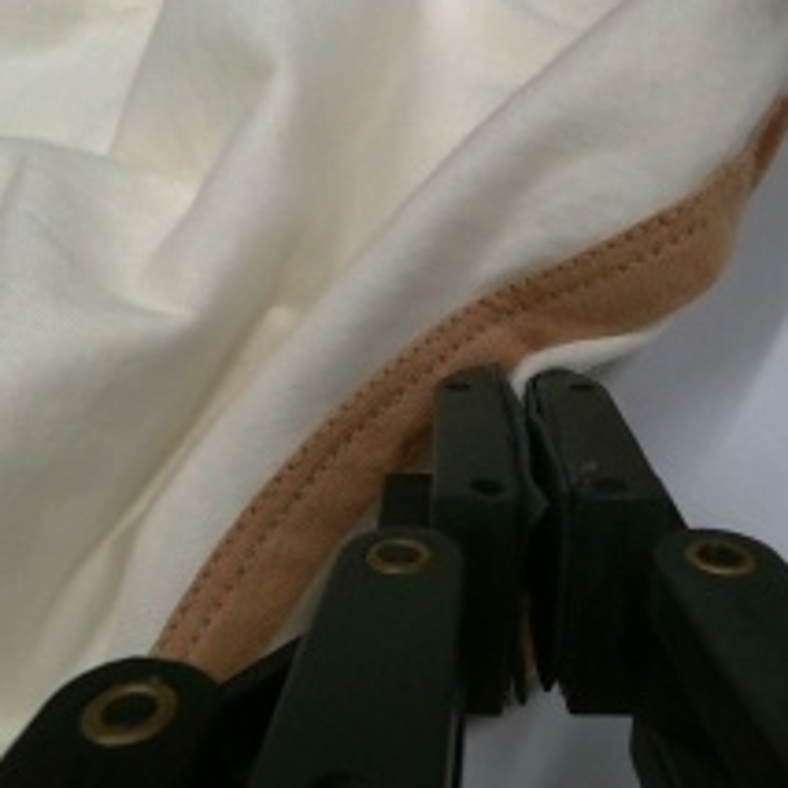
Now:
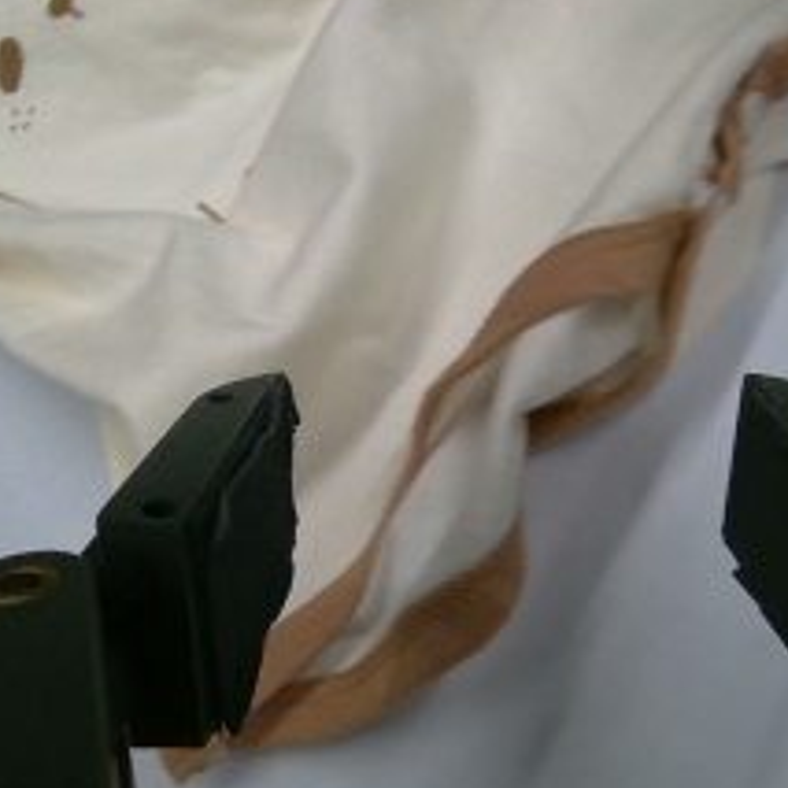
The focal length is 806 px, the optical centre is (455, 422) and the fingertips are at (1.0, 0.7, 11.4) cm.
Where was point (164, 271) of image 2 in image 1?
[3, 221]
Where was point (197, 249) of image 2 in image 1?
[56, 189]
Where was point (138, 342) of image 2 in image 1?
out of view
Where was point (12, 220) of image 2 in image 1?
out of view
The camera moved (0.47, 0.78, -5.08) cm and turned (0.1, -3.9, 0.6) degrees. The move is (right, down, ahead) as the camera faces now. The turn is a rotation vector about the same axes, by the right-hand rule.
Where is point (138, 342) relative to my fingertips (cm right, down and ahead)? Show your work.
Same point in image 1: out of view, so can't triangulate
Estimated depth ≈ 18.0 cm
Right of the camera = (x - centre x) × depth / focal length = (138 - 455) × 18.0 / 806 = -7.1 cm
Down from the camera = (y - centre y) × depth / focal length = (342 - 422) × 18.0 / 806 = -1.8 cm
From the fingertips = (right, down, depth) - fingertips = (-7.1, -1.8, 18.0) - (1.0, 0.7, 11.4) = (-8.1, -2.5, 6.6) cm
Between the fingers? no
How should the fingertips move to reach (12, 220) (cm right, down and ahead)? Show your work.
Same point in image 1: out of view, so can't triangulate
Estimated depth ≈ 20.1 cm
Right of the camera = (x - centre x) × depth / focal length = (12 - 455) × 20.1 / 806 = -11.0 cm
Down from the camera = (y - centre y) × depth / focal length = (220 - 422) × 20.1 / 806 = -5.0 cm
From the fingertips = (right, down, depth) - fingertips = (-11.0, -5.0, 20.1) - (1.0, 0.7, 11.4) = (-12.0, -5.7, 8.7) cm
Between the fingers? no
